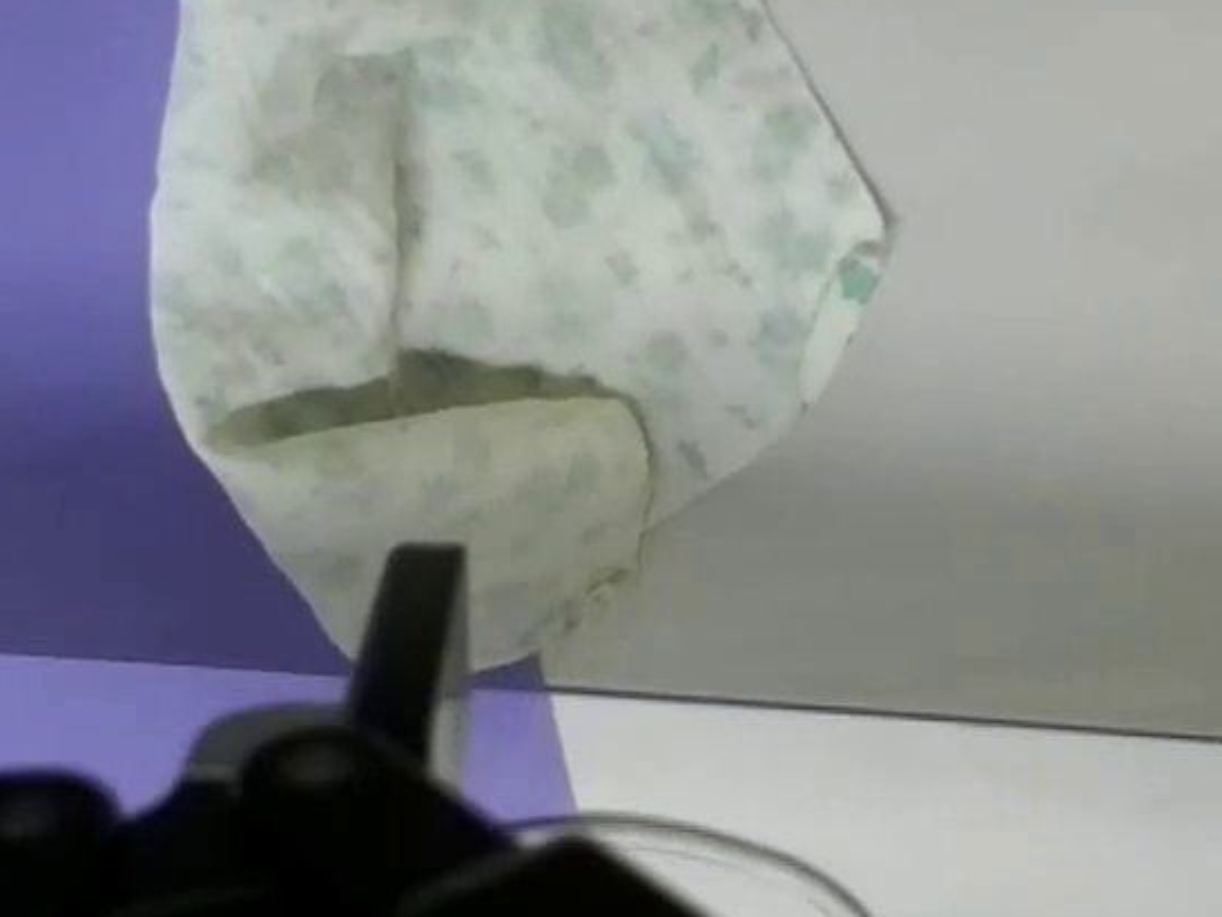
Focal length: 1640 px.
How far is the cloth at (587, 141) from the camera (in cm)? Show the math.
Actual span ≈ 18.7 cm
Endpoints: (163, 141), (841, 141)
Span in pixels = 841 - 163 = 678 px
Depth = focal length · actual span / span in pixels = 1640 · 18.7 / 678 = 45.2 cm
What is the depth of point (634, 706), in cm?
53.2
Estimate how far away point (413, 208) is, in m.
0.455
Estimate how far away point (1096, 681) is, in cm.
55.4
